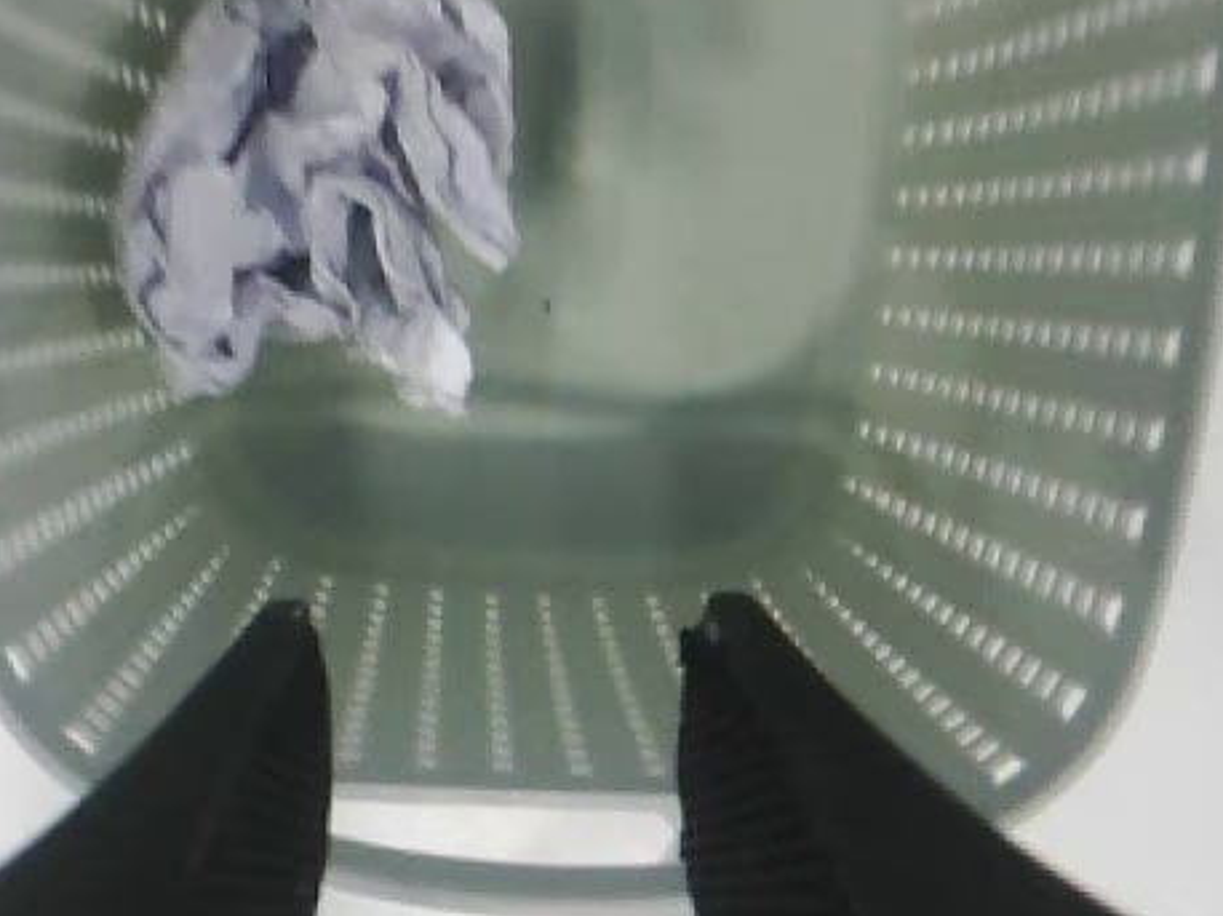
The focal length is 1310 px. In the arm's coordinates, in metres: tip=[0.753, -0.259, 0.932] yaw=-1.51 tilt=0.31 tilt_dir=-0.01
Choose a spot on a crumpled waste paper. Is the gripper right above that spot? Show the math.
Crumpled waste paper: pixel (324, 169)
Spot straight below the gripper: (473, 416)
Offset right in the picture ≈ -0.025 m
Offset up in the picture ≈ 0.046 m
Picture right, in the arm's axes = (cos(yaw), sin(yaw)) = (cos(-1.51), sin(-1.51)) = (0.061, -0.998)
Picture up, in the arm's axes = (-sin(yaw), cos(yaw)) = (0.998, 0.061)
Move = offset right · picture right + offset up · picture up = -0.025 · (0.061, -0.998) + 0.046 · (0.998, 0.061) = (0.044, 0.028) m
Target = tip + move = (0.753, -0.259) + (0.044, 0.028) = (0.797, -0.231) m
Length of the move = √(0.044² + 0.028²) = 0.052 m
Lined up (within 0.02 m)? 0.052 ≥ 0.02, so no
